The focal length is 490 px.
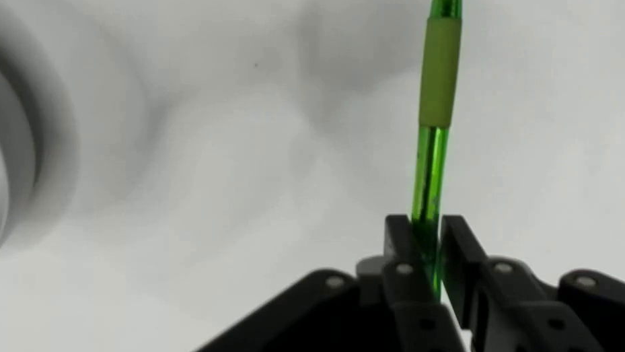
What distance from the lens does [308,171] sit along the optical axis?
0.312 m

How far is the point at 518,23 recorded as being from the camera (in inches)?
10.69

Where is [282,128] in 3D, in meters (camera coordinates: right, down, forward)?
(-0.018, -0.029, 0.303)

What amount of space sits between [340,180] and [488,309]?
19.9 cm

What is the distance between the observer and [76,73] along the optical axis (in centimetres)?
30.0

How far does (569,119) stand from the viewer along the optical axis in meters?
0.289

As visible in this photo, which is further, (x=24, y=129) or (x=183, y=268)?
(x=183, y=268)

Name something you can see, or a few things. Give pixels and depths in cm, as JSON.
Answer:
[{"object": "pen", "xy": [433, 135], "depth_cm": 15.5}]

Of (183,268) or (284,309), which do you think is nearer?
(284,309)

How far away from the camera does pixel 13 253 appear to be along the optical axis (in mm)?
352

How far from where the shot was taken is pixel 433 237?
0.528 ft

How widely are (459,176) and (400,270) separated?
7.70 inches

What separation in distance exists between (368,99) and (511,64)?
8.4cm

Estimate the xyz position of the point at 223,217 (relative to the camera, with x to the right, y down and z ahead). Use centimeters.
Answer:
(-5.8, 2.7, 32.8)

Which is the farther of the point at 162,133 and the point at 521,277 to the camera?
the point at 162,133

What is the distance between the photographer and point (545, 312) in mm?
98

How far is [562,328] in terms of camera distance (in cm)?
9.3

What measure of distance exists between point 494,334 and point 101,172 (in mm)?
277
